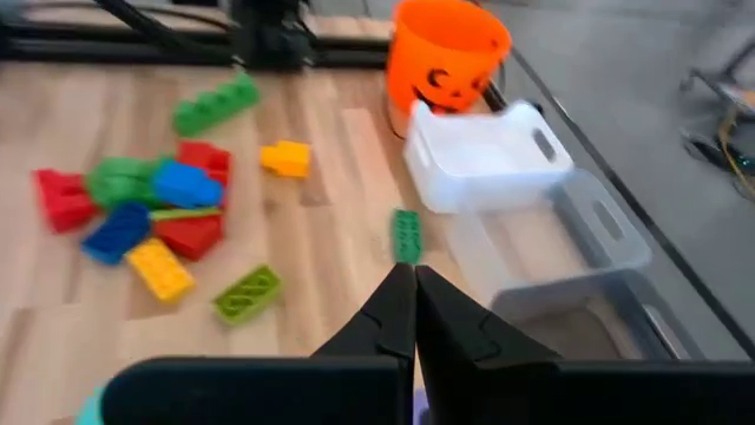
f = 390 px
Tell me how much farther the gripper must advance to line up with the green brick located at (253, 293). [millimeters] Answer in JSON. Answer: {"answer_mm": 226}
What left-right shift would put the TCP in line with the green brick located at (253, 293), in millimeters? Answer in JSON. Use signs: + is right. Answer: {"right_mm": -133}
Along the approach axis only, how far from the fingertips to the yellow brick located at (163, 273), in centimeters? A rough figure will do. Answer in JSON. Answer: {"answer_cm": 23}
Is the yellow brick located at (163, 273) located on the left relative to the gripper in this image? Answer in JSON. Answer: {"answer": true}
